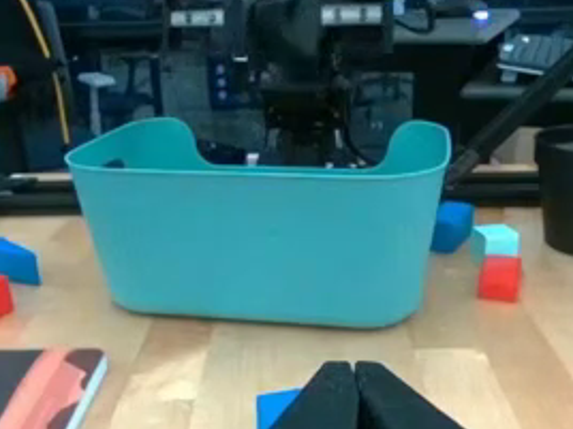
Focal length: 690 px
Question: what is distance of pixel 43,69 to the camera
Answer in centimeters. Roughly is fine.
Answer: 246 cm

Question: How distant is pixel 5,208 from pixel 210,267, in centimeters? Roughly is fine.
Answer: 40 cm

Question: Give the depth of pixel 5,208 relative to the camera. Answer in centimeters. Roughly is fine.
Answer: 79 cm

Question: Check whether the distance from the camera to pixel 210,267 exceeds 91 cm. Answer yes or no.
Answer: no

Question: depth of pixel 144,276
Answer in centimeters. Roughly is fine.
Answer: 51 cm

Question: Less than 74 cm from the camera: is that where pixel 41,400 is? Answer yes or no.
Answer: yes

